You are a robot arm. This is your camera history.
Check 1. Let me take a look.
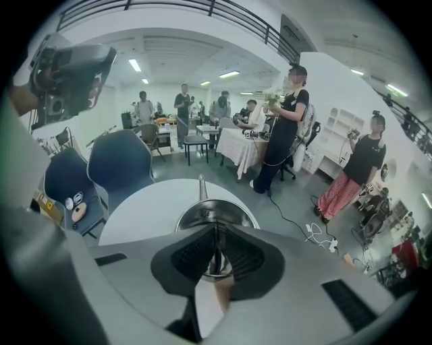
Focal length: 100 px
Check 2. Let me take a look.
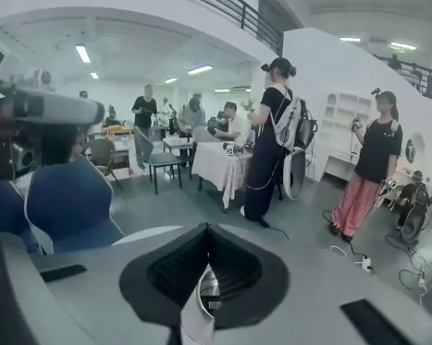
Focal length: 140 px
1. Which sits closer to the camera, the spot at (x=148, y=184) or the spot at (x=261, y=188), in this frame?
the spot at (x=261, y=188)
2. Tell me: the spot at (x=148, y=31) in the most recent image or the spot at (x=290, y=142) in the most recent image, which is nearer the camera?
the spot at (x=290, y=142) in the most recent image
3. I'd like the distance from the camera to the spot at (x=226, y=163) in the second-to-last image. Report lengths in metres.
2.22 metres
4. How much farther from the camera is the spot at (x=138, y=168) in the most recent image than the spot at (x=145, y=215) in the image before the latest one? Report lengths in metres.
2.16 metres
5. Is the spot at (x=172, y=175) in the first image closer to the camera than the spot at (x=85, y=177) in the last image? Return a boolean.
false
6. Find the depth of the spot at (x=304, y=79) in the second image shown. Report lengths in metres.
2.98 metres
